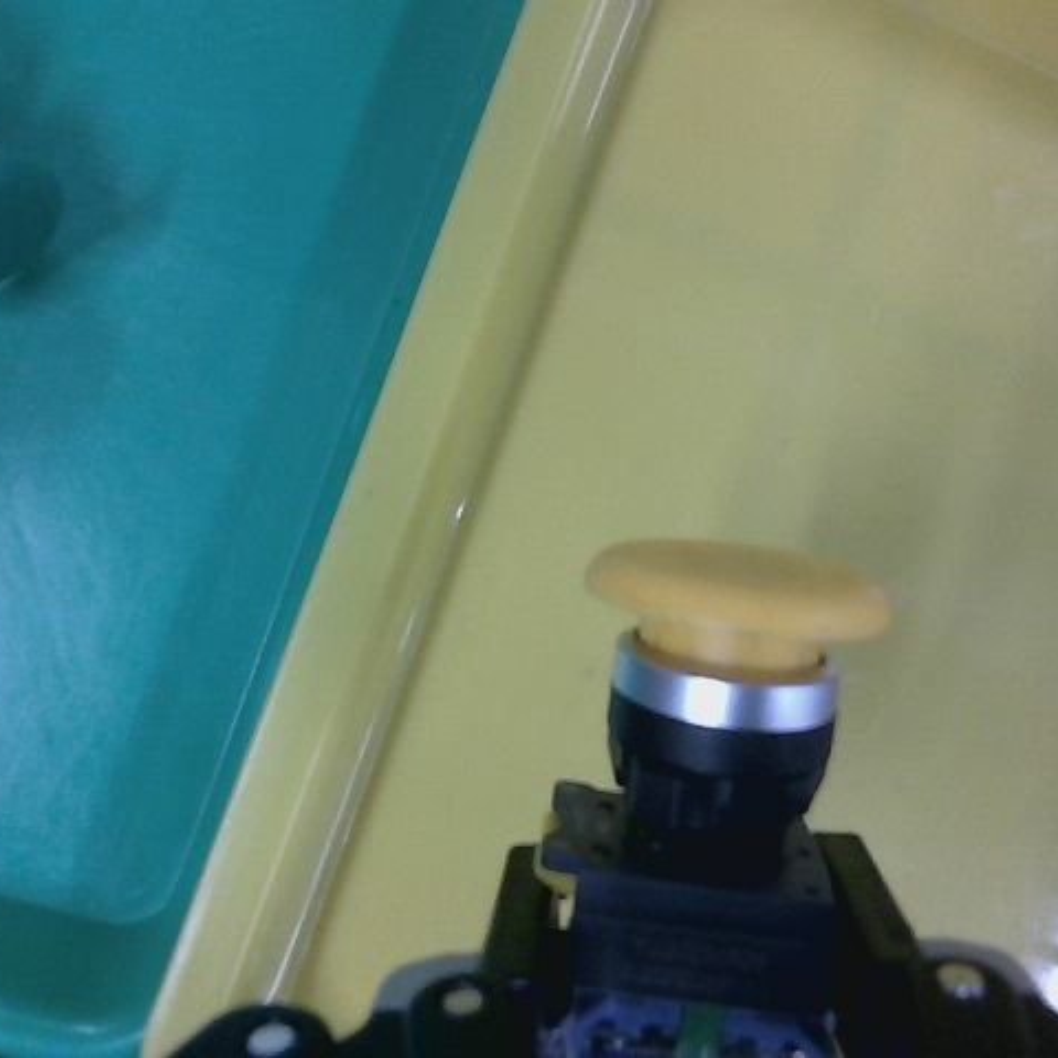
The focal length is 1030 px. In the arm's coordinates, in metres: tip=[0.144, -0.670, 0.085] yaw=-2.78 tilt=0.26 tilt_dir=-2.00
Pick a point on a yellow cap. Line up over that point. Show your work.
Yellow cap: at (735, 589)
Where the gripper would land: (681, 898)
Error right in the image ≈ 0.000 m
Error up in the image ≈ 0.048 m
Image right, in the arm's axes = (cos(yaw), sin(yaw)) = (cos(-2.78), sin(-2.78)) = (-0.935, -0.354)
Image up, in the arm's axes = (-sin(yaw), cos(yaw)) = (0.354, -0.935)
Move = error right × image right + error up × image up = 0.000 × (-0.935, -0.354) + 0.048 × (0.354, -0.935) = (0.017, -0.045) m
Target = tip + move = (0.144, -0.670) + (0.017, -0.045) = (0.161, -0.715) m
Length of the move = √(0.017² + (-0.045)²) = 0.048 m
Lined up already (within 0.02 m)? 0.048 ≥ 0.02, so no
